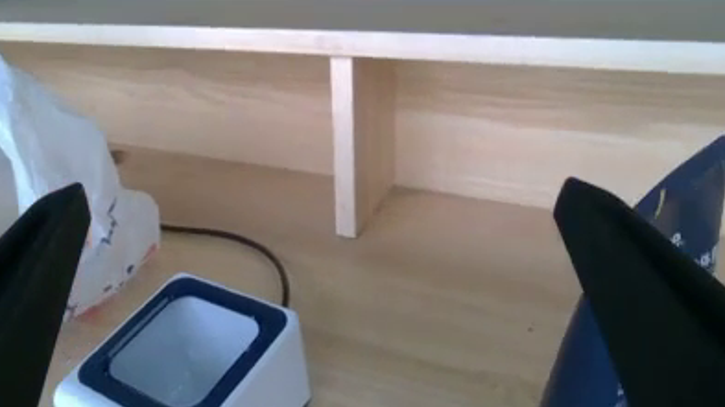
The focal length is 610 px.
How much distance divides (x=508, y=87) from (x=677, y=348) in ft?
1.43

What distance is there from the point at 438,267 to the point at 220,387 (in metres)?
0.22

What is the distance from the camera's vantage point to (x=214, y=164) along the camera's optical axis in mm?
636

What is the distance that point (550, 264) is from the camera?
0.47 metres

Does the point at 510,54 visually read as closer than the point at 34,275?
No

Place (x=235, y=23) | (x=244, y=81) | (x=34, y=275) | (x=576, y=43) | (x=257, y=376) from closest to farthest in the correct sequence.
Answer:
1. (x=34, y=275)
2. (x=257, y=376)
3. (x=576, y=43)
4. (x=235, y=23)
5. (x=244, y=81)

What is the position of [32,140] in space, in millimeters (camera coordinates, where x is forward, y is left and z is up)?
(376, 220, 42)

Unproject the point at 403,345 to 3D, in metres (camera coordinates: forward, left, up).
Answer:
(0.388, -0.025, -0.091)

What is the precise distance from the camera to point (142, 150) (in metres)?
0.68

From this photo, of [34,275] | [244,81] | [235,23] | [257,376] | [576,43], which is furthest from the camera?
[244,81]

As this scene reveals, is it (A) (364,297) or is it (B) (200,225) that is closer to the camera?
(A) (364,297)

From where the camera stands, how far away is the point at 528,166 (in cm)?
53.0

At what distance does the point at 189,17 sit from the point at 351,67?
164mm

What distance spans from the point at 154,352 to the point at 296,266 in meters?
0.18

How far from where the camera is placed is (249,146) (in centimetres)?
62.5

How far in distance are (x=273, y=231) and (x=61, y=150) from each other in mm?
183

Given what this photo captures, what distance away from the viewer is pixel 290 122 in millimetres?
588

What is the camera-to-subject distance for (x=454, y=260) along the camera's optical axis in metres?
0.47

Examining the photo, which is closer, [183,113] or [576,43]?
[576,43]

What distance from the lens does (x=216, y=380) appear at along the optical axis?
0.938 feet

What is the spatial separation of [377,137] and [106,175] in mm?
221

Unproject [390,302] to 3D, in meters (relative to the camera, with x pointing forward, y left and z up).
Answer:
(0.424, -0.018, -0.070)

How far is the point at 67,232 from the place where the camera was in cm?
10.4
